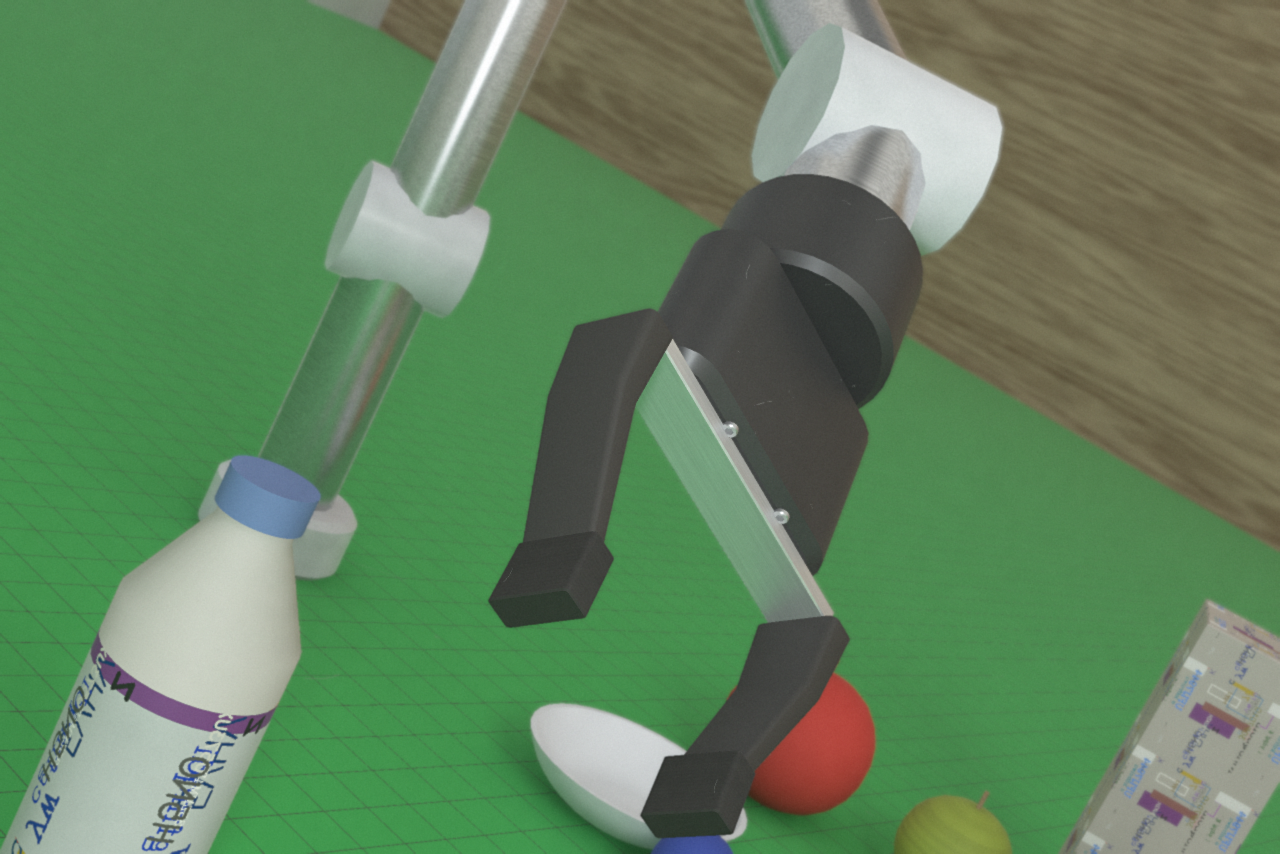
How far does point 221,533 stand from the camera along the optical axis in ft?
1.915

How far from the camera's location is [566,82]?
13.936 feet

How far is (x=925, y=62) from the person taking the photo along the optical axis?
372.3cm

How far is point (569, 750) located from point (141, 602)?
0.386 meters

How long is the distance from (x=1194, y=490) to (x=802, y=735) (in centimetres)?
251.2

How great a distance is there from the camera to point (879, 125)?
64.4cm

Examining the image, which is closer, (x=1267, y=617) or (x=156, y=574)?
(x=156, y=574)

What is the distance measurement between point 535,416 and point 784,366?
1.046 metres

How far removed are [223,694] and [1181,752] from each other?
53.5 centimetres

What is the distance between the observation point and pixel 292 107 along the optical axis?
265.3 cm

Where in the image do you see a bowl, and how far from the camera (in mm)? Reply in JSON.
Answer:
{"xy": [604, 767], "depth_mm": 942}

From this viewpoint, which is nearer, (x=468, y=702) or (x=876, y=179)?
(x=876, y=179)

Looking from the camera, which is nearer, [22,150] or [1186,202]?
[22,150]

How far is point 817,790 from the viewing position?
979 mm

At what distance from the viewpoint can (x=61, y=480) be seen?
0.976 m

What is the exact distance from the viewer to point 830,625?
1.851 feet

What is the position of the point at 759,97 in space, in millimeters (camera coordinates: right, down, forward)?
(248, -685, 3942)

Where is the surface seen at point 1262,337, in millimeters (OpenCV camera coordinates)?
(1077, -155, 3281)
